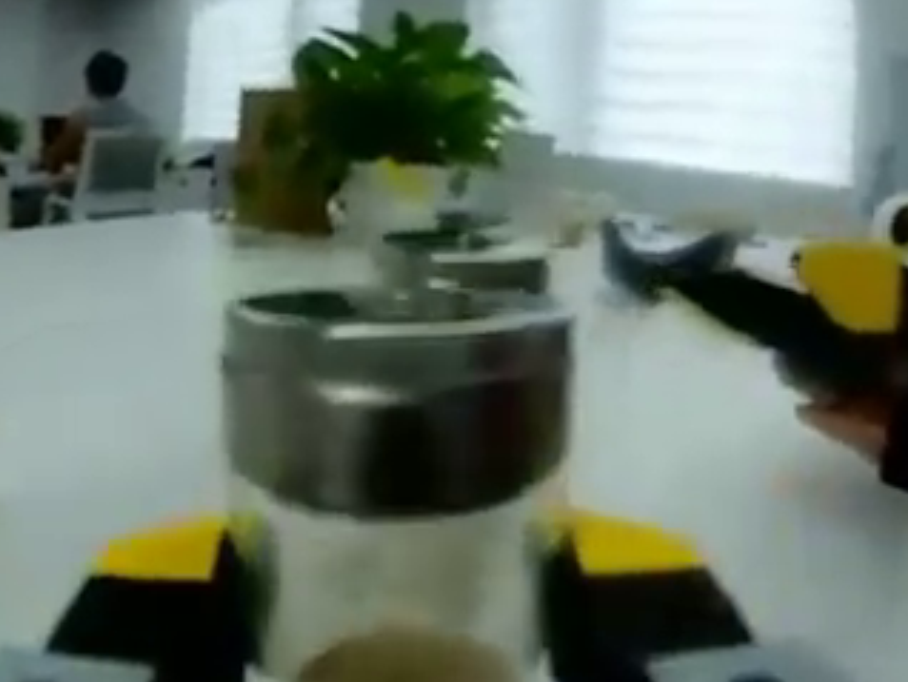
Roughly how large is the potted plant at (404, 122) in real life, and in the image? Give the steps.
Real size ~ 33.6 cm
Endpoints: (320, 38), (467, 186)
Apparent size = sqrt((467 - 320)**2 + (186 - 38)**2) = 209 px
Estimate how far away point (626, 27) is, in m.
2.15
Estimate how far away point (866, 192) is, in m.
1.63
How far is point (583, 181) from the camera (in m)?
2.29
